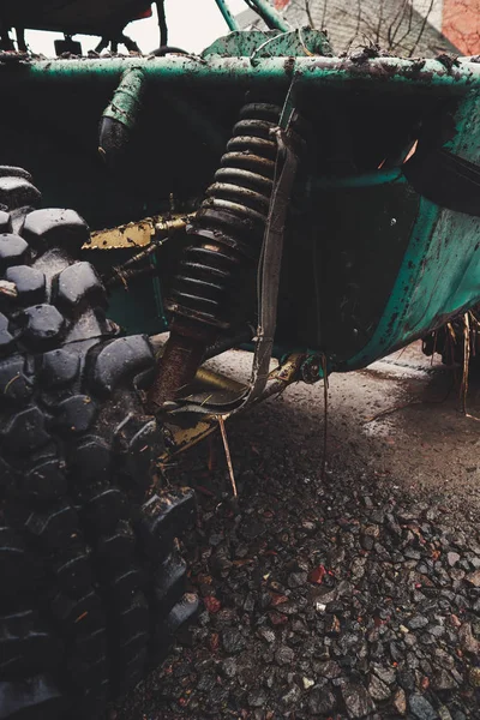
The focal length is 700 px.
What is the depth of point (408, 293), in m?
1.121
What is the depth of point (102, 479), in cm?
82.5
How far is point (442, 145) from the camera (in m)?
1.009
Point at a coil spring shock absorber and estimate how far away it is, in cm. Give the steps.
Pixel: (220, 246)
Edge pixels: (157, 407), (270, 105)
Span in the image = √((270 − 157)² + (407 − 105)²) = 322 px
True span ≈ 48.0 cm
Distance = focal length × true span ÷ span in the image = 700 × 48.0 ÷ 322 = 104.3 cm
